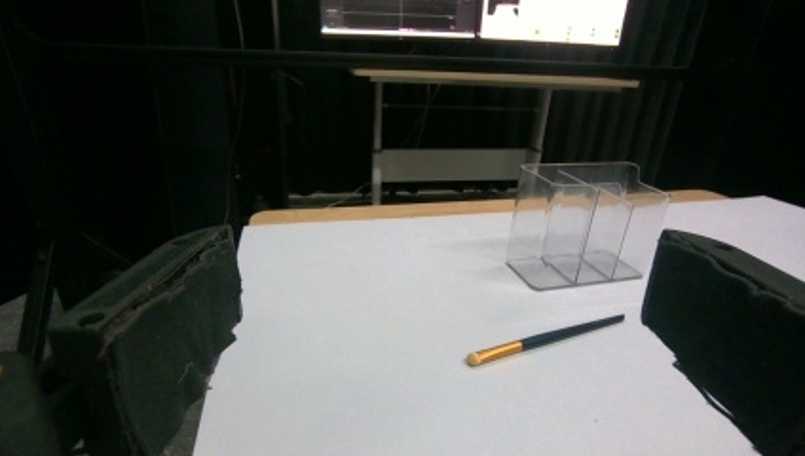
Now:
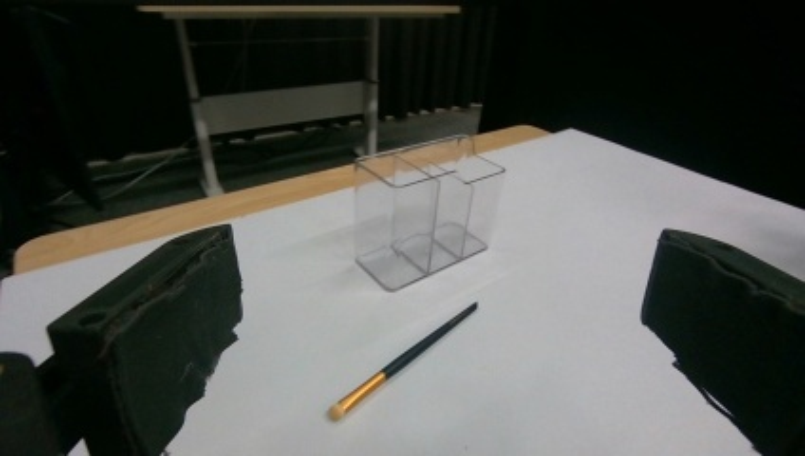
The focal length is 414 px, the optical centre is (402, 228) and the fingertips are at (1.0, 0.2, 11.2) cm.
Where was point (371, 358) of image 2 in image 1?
[511, 332]
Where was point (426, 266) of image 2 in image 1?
[573, 278]
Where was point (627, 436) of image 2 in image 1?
out of view
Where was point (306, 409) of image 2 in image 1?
[447, 353]
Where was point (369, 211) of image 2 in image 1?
[523, 231]
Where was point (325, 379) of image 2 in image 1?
[466, 336]
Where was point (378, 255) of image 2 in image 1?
[528, 262]
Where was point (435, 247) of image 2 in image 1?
[585, 266]
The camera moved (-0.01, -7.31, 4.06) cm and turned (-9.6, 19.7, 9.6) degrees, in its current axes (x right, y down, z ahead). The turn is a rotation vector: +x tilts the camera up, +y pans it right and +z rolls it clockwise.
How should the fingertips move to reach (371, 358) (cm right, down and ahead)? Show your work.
Same point in image 1: (511, 332)
Lens distortion: small
Without the rotation = (511, 332) rotated by (9.6, -19.7, -9.6) degrees = (375, 251)
Shift in y = 251 − 358 = -107 px
Pixels from centre = 251 − 228 = 23 px
Depth = (focal length × move down − pixels from centre × move ahead) / shift = (414 × (-7.31) − 23 × 4.06) / (-107) = (-3026.34 − 93.38) / (-107) = -3119.72 / (-107) = 29.2 cm
Right of the camera = (x − centre x) × depth / focal length = (371 − 402) × 29.2 / 414 = -2.2 cm
Down from the camera = (y − centre y) × depth / focal length = (358 − 228) × 29.2 / 414 = 9.2 cm
Offset = (right, down, depth) − fingertips = (-2.2, 9.2, 29.2) − (1.0, 0.2, 11.2) = (-3.2, 9.0, 18.0) cm
Between the fingers? no
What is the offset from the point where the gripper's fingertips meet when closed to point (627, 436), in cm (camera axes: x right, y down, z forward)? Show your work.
Same point in image 1: out of view, so can't triangulate
Depth ≈ 25.6 cm
Right of the camera ≈ 14.1 cm
Down from the camera ≈ 13.0 cm
Offset = (right, down, depth) − fingertips = (14.1, 13.0, 25.6) − (1.0, 0.2, 11.2) = (13.1, 12.8, 14.4) cm
Between the fingers? no
